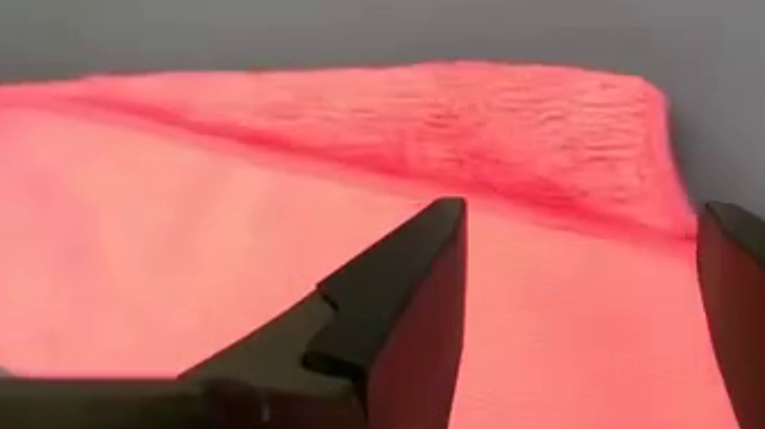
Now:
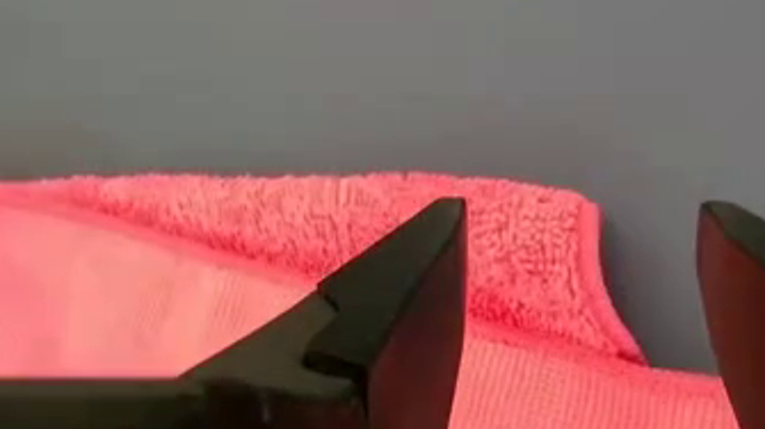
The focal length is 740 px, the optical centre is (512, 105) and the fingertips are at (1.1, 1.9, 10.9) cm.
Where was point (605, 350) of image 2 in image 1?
[673, 233]
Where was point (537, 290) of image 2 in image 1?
[602, 176]
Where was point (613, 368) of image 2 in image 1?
[680, 251]
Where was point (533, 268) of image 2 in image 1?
[597, 154]
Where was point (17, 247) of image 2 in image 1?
[39, 151]
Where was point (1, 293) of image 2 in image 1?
[33, 194]
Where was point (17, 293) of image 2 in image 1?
[45, 198]
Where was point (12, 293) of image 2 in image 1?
[40, 198]
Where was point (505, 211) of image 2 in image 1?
[567, 98]
